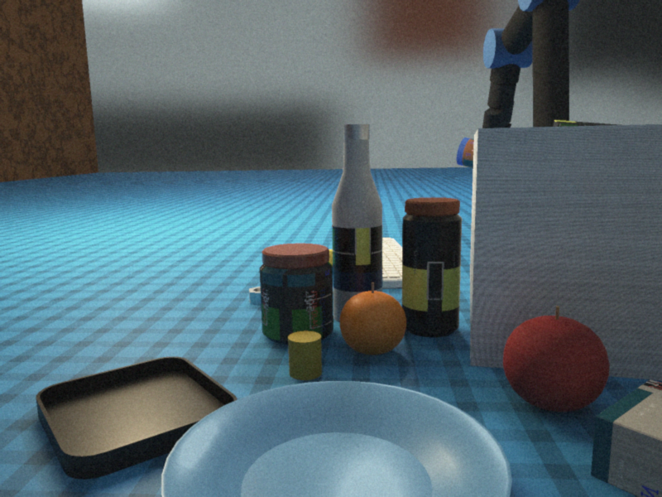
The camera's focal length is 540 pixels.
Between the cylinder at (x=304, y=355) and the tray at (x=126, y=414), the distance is 15.4 cm.
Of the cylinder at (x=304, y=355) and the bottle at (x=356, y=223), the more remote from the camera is the bottle.
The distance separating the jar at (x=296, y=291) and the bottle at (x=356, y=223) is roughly 11.2 cm.
